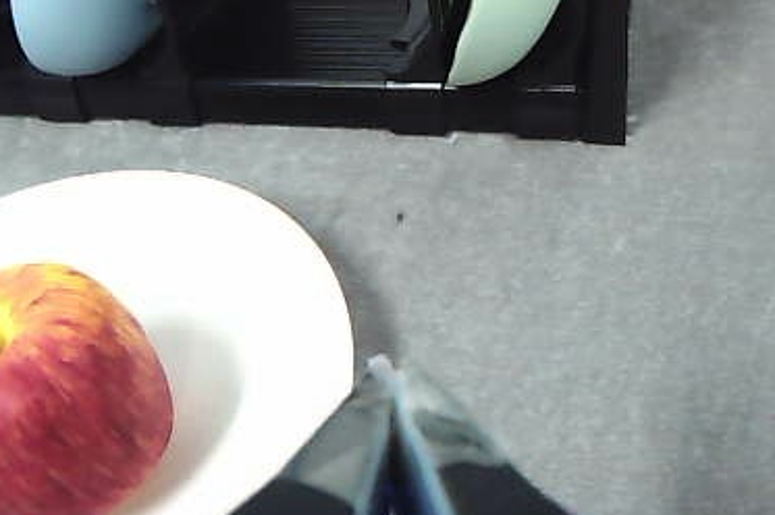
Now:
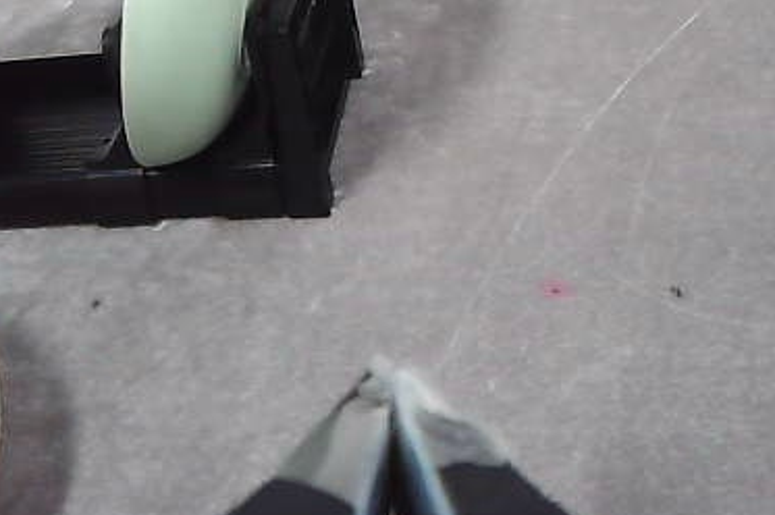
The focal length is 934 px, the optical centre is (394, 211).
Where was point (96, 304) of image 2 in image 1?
[401, 217]
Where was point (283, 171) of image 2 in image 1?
[585, 98]
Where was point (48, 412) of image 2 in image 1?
[373, 326]
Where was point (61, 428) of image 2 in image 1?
[387, 344]
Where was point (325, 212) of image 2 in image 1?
[620, 140]
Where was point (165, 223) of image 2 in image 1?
[456, 135]
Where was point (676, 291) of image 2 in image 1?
out of view
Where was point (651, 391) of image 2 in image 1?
out of view
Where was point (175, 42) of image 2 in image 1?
out of view
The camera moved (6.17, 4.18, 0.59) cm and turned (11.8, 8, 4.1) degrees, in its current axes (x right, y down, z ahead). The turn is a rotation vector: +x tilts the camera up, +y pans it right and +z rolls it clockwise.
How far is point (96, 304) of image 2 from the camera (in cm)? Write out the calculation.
Same point in image 1: (401, 217)
Lens distortion: small
Corrected for the turn = (401, 217) rotated by (-11.8, -8, -4.1) degrees = (276, 418)
Disparity in x = 276 - 96 = 180 px
Pixels from centre = 276 - 394 = -118 px
Depth = (focal length · move right - pixels from centre · move ahead) / disparity = (934 · 6.17 - (-118) · 0.59) / 180 = (5762.78 - (-69.62)) / 180 = 5832.4 / 180 = 32.4 cm
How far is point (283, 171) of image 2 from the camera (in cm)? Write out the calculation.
Same point in image 1: (585, 98)
Lens distortion: small
Corrected for the turn = (585, 98) rotated by (-11.8, -8, -4.1) degrees = (450, 283)
Disparity in x = 450 - 283 = 167 px
Pixels from centre = 450 - 394 = 56 px
Depth = (focal length · move right - pixels from centre · move ahead) / disparity = (934 · 6.17 - 56 · 0.59) / 167 = (5762.78 - 33.04) / 167 = 5729.74 / 167 = 34.3 cm
